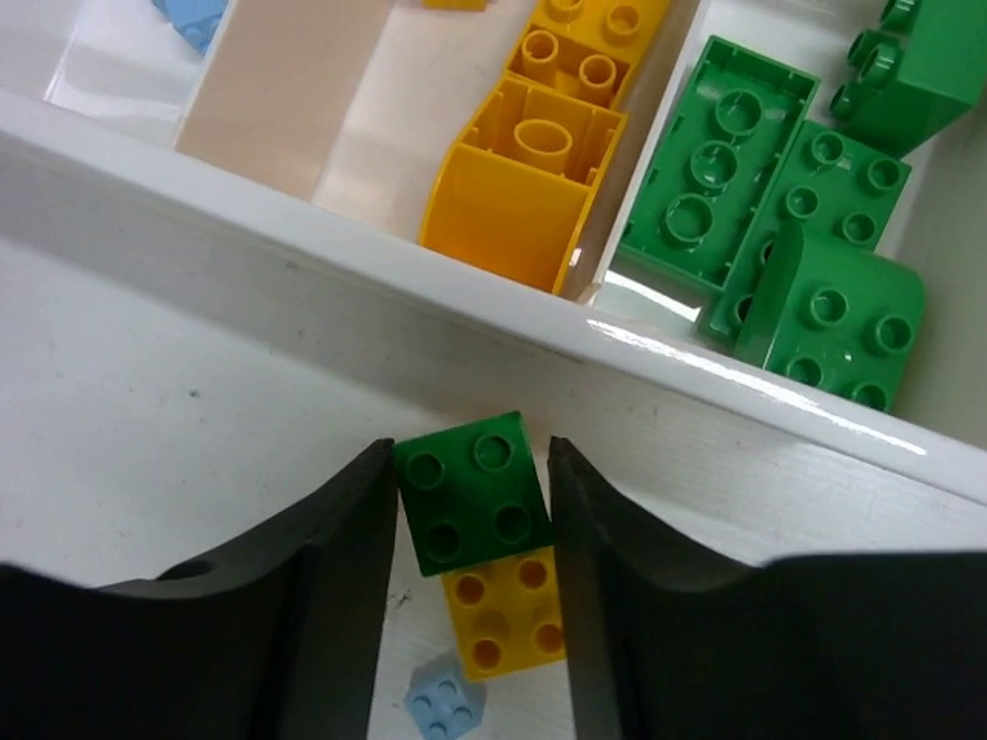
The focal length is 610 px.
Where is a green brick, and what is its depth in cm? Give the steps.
Position in the image: (468, 478)
Endpoints: (454, 429), (488, 560)
Size in the image = √((488 − 454)² + (560 − 429)²) = 135 px
True size ≈ 3.0 cm
Depth = focal length × true size / size in the image = 610 × 3.0 / 135 = 13.6 cm
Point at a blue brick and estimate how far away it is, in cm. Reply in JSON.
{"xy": [443, 702], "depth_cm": 16.6}
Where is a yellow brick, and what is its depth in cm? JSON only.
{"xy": [505, 612], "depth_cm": 14.4}
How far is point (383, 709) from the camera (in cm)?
17.3
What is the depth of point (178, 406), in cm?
18.3
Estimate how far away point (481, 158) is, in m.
0.124
